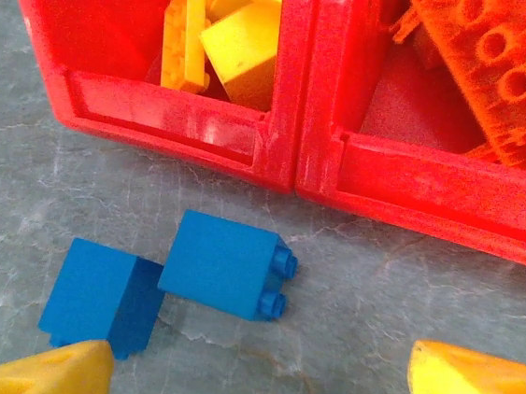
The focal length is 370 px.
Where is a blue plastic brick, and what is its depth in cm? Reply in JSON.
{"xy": [105, 296], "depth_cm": 13.7}
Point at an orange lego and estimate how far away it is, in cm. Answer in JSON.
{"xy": [182, 69], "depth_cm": 16.6}
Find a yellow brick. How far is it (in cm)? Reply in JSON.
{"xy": [240, 42], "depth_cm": 15.3}
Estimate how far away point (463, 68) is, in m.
0.136
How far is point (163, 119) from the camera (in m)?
0.147
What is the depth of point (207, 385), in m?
0.151
